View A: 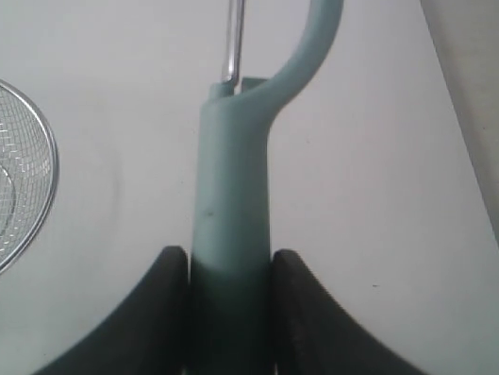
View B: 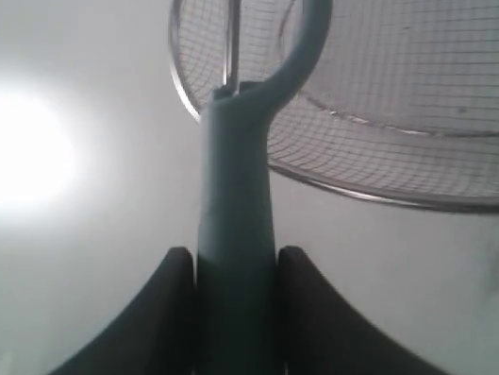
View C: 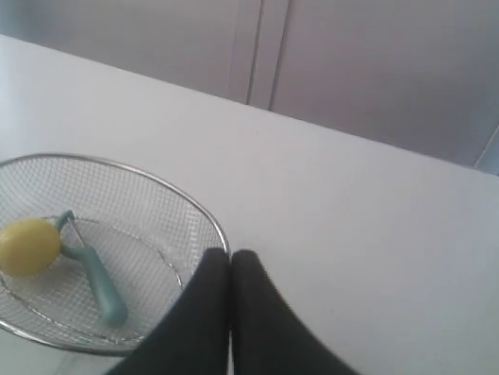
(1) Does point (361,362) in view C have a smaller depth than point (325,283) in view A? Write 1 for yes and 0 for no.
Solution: 0
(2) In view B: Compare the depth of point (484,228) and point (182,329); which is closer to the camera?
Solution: point (182,329)
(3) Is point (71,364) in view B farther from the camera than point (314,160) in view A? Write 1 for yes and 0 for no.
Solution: 0
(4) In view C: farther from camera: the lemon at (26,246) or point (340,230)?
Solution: point (340,230)
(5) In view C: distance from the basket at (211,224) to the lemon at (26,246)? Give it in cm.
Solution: 19 cm
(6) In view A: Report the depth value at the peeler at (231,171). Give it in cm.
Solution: 11 cm
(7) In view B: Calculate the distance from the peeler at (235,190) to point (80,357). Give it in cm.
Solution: 5 cm
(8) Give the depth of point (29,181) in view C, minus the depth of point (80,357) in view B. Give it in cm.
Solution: 46 cm
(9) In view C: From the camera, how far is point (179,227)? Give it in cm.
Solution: 53 cm
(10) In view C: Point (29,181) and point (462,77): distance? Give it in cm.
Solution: 95 cm
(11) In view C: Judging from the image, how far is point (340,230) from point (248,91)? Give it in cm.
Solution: 76 cm
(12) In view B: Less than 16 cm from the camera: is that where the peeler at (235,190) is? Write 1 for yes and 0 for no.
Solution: 1
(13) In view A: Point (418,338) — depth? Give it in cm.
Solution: 41 cm
